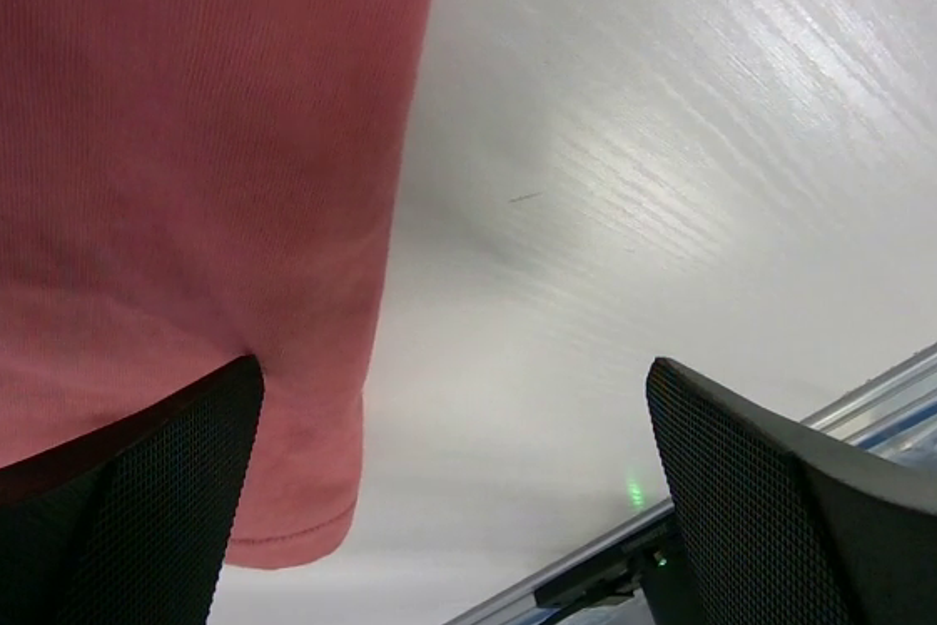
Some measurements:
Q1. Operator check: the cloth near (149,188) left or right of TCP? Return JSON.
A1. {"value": "left"}

